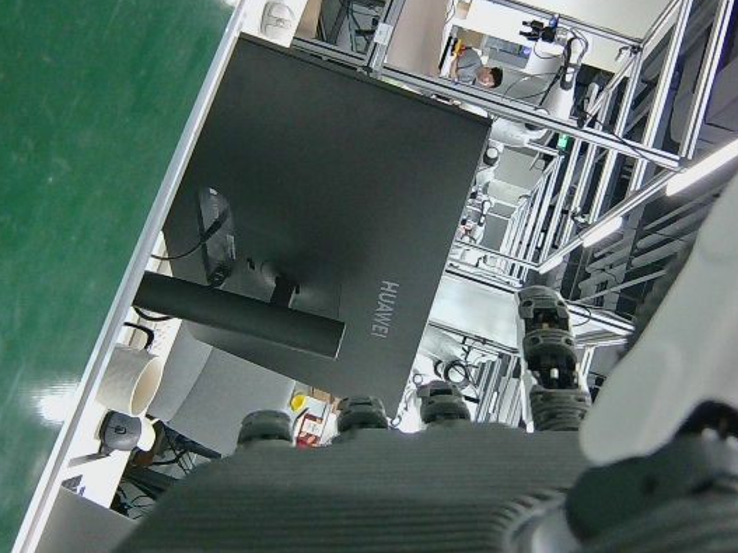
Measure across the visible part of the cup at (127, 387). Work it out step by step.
True size ≈ 8.2 cm
Opposite edges: (118, 411), (143, 350)
Size in pixels = √((143 − 118)² + (411 − 350)²) = 66 px
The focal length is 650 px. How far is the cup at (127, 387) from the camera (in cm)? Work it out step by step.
Distance = focal length × true size ÷ size in pixels = 650 × 8.2 ÷ 66 = 80.8 cm
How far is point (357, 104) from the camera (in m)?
0.525
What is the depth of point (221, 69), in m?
0.297
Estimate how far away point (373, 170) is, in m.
0.564
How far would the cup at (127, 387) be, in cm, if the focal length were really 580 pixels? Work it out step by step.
Distance = focal length × true size ÷ size in pixels = 580 × 8.2 ÷ 66 = 72.1 cm
